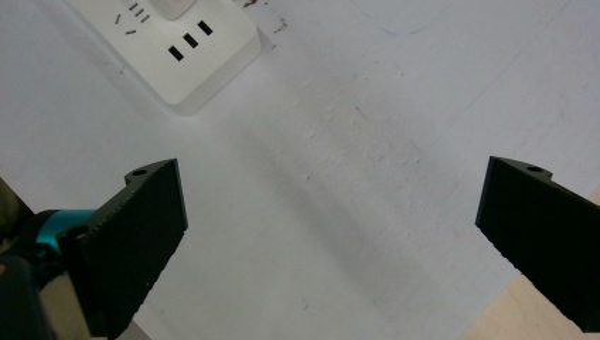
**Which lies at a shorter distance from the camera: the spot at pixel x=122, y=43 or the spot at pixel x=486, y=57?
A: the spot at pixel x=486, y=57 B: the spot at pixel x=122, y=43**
B

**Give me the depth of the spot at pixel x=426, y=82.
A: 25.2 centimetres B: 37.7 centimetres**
A

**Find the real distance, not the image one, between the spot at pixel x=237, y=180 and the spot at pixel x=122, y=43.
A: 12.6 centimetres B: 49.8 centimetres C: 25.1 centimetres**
A

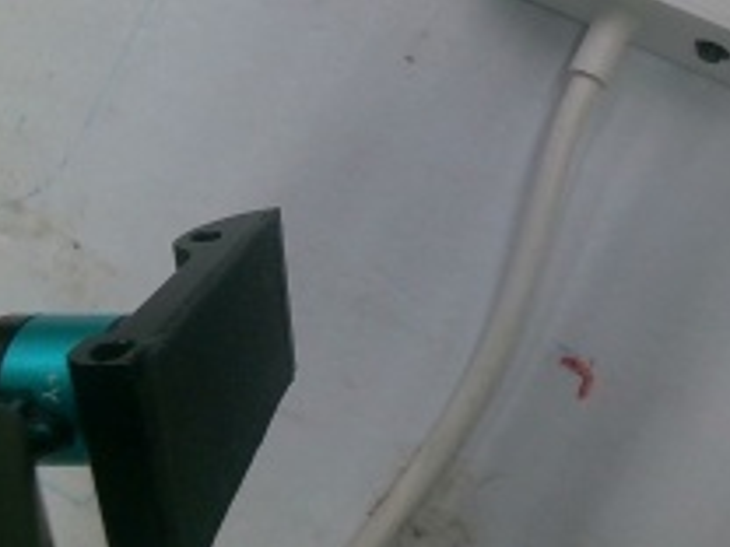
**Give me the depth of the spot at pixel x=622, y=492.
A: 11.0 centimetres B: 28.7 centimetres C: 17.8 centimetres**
C

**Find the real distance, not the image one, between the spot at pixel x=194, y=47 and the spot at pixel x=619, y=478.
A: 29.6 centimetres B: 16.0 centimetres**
B

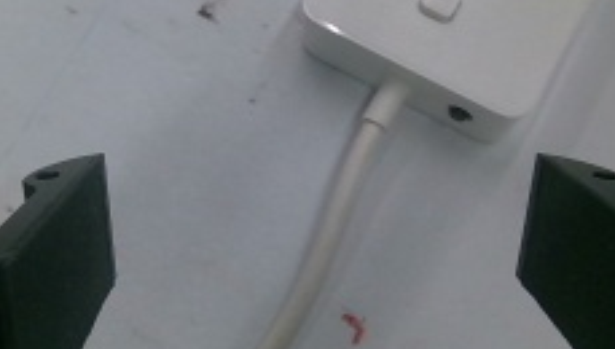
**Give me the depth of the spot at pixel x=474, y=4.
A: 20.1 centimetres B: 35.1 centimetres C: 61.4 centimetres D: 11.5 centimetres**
A

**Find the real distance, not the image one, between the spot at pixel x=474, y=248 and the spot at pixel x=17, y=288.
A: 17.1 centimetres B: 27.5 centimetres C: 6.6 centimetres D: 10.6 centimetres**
A

